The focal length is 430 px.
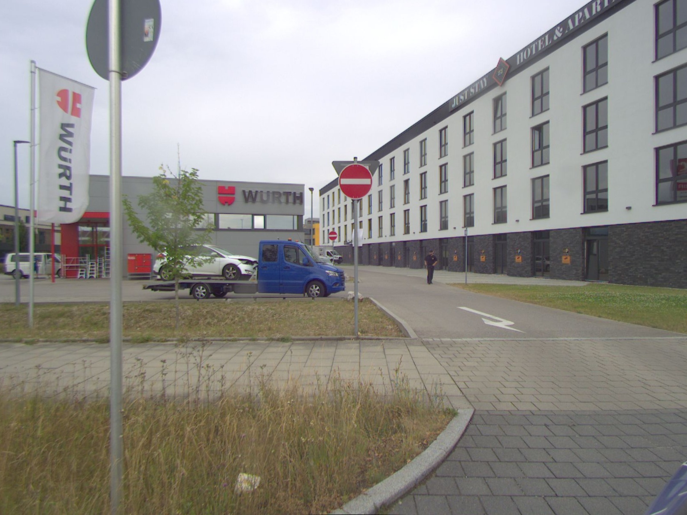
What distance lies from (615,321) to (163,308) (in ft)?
43.5

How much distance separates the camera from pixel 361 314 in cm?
1017

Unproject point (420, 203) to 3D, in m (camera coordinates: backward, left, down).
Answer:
(-42.49, -7.75, -5.22)

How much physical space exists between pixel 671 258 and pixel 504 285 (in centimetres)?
722

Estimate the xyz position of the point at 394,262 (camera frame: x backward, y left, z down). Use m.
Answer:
(-49.72, -6.05, 0.57)

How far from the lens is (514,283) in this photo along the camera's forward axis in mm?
21669

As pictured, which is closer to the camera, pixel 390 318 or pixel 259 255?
pixel 390 318

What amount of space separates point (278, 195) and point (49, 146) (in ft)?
65.2

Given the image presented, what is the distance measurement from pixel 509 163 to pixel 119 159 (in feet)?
98.7

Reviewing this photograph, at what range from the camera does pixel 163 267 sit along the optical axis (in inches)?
491

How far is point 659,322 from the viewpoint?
819cm

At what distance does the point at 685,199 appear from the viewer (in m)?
17.7

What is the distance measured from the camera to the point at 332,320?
358 inches

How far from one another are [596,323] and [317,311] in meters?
6.39

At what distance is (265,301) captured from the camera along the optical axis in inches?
611

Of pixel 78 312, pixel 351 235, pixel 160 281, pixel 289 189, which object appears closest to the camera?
pixel 78 312

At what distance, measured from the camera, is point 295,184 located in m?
31.5

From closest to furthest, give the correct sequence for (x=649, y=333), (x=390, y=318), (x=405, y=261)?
1. (x=649, y=333)
2. (x=390, y=318)
3. (x=405, y=261)

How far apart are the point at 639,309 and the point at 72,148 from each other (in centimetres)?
1559

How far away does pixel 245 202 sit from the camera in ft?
100

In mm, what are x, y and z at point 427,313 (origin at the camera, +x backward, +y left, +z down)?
(-10195, -2008, 1284)

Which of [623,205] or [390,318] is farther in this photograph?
[623,205]

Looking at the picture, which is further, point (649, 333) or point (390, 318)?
point (390, 318)
